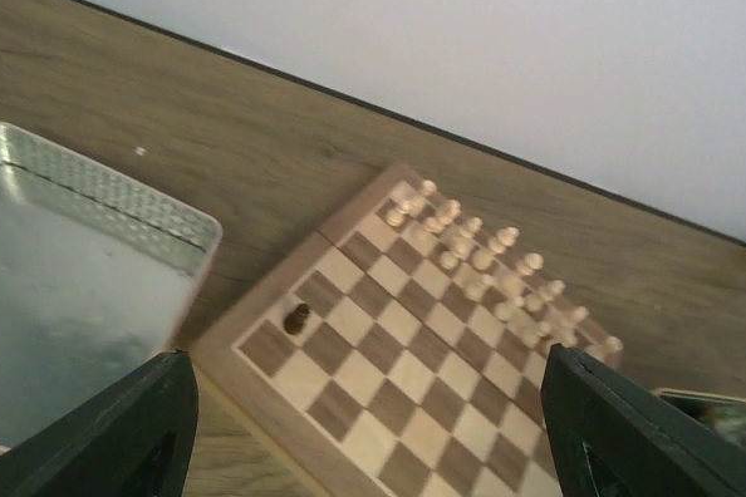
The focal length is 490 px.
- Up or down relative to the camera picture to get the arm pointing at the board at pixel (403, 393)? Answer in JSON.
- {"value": "down"}
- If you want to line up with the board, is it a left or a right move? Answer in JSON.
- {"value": "right"}
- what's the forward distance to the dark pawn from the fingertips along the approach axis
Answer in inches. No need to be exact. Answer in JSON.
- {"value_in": 8}
